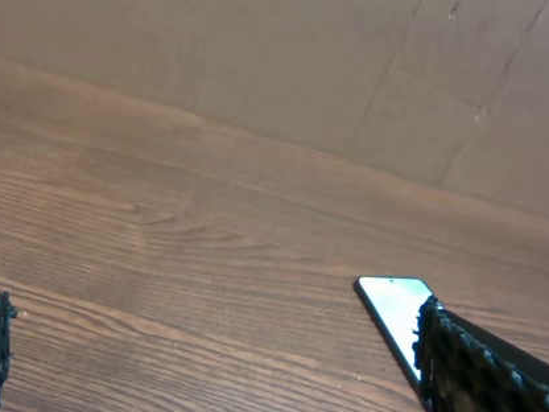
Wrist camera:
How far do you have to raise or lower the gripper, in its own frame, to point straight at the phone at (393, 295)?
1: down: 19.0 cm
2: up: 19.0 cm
1
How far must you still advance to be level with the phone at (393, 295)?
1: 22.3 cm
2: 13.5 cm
1
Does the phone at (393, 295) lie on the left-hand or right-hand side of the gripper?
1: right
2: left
1
